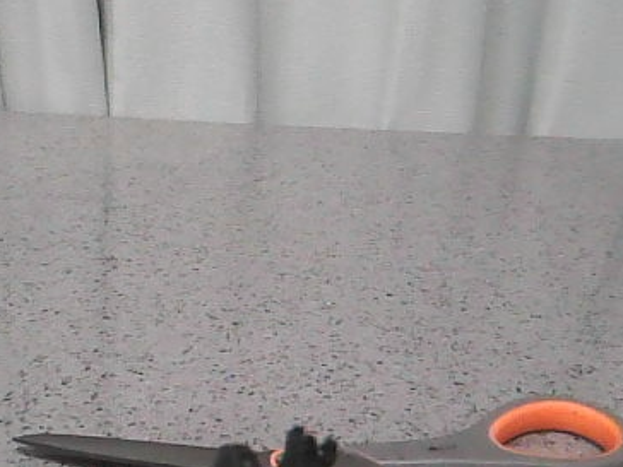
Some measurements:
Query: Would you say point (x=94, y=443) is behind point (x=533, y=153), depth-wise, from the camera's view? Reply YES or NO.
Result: NO.
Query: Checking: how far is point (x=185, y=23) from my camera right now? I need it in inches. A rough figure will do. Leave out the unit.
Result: 22
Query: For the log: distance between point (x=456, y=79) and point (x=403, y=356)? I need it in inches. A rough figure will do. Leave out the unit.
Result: 13
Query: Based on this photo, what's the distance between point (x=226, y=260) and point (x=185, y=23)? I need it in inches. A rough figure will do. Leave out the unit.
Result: 9
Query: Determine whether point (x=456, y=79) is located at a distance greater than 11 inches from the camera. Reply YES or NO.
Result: YES.
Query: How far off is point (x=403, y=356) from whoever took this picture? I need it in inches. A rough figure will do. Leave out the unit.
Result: 13
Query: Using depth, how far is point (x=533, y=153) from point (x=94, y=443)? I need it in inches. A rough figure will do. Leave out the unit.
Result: 17
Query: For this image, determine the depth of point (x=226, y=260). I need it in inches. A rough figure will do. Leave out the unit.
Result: 15
